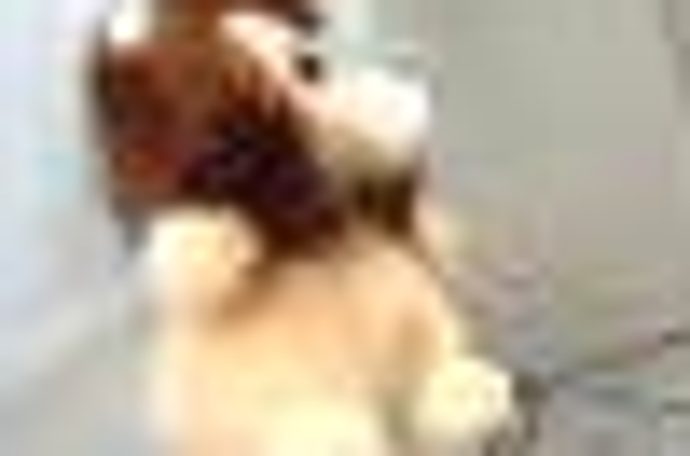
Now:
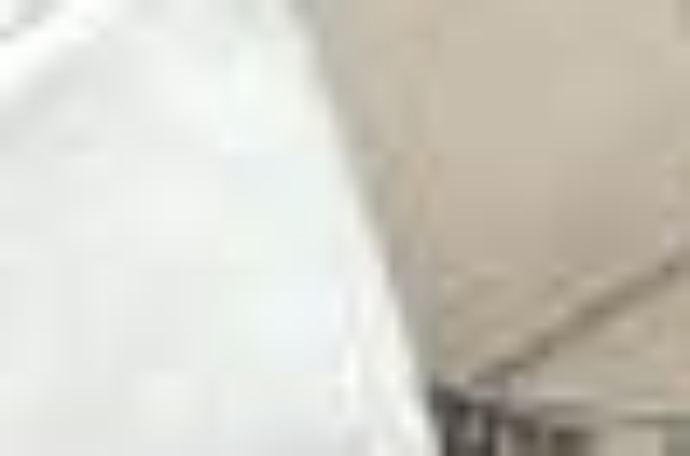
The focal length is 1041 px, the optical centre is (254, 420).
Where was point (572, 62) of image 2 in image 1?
[581, 144]
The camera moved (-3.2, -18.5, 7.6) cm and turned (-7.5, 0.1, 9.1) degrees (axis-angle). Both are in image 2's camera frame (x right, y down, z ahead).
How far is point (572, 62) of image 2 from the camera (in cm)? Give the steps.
Match in image 1: (581, 144)
Lens distortion: too large to triangulate
Estimated depth ~ 133.4 cm
